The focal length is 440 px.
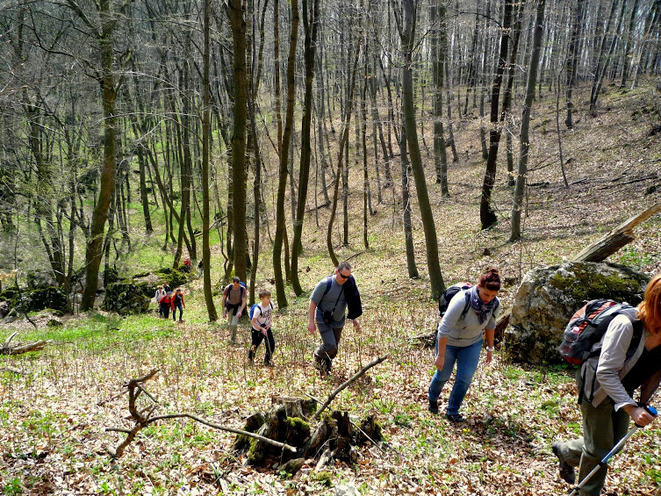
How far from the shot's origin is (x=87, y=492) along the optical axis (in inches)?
151

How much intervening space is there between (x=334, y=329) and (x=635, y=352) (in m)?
4.02

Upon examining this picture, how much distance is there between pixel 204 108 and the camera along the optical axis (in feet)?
38.4

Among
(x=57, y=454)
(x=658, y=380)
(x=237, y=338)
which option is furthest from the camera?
(x=237, y=338)

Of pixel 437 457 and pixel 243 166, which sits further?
pixel 243 166

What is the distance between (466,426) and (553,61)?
130 ft

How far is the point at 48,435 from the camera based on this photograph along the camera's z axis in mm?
4662

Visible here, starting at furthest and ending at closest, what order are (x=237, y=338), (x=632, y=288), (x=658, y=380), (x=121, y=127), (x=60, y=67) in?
(x=121, y=127) > (x=60, y=67) > (x=237, y=338) > (x=632, y=288) > (x=658, y=380)

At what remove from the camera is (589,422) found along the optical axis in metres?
3.61

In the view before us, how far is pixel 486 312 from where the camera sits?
4.91 meters

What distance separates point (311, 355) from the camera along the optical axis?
8.07 meters

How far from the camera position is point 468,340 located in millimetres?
5061

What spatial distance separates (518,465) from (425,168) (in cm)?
2736

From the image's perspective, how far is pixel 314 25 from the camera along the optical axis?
14.3 meters

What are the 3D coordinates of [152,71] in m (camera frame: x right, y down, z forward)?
(-9.14, -9.03, 22.62)

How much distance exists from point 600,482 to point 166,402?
15.7 feet

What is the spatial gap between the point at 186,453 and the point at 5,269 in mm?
20499

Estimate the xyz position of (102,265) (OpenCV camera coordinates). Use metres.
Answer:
(-14.58, 1.13, 27.96)

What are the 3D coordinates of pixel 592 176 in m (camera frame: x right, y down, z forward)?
(11.50, -3.16, 19.74)

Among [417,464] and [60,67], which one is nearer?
[417,464]

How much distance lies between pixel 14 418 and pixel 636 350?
6411mm

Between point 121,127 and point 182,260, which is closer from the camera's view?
point 121,127

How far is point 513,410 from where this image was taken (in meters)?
5.57
